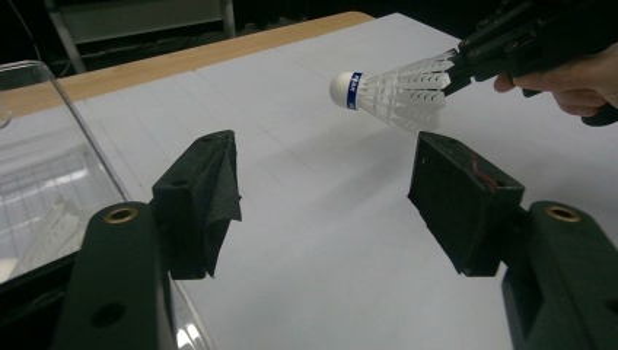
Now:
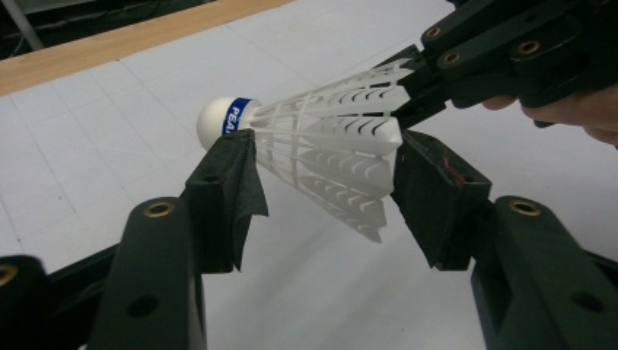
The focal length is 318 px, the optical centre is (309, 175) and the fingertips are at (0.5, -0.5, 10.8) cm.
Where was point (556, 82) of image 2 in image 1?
[527, 62]
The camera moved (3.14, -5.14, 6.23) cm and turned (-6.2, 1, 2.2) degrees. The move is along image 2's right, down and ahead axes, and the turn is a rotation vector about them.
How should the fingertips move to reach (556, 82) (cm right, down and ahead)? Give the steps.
Same point in image 1: (527, 62)
Lens distortion: small
With the camera's turn undone = (527, 62) rotated by (6.2, -1, -2.2) degrees = (524, 15)
Disparity in y = 15 - 82 = -67 px
Pixels from centre = 15 - 175 = -160 px
Depth = (focal length * move down - pixels from centre * move ahead) / disparity = (318 * (-5.14) - (-160) * 6.23) / (-67) = (-1634.52 - (-996.8)) / (-67) = -637.72 / (-67) = 9.5 cm
Right of the camera = (x - centre x) * depth / focal length = (556 - 309) * 9.5 / 318 = 7.4 cm
Down from the camera = (y - centre y) * depth / focal length = (82 - 175) * 9.5 / 318 = -2.8 cm
Offset = (right, down, depth) - fingertips = (7.4, -2.8, 9.5) - (0.5, -0.5, 10.8) = (6.9, -2.3, -1.3) cm
Between the fingers? no
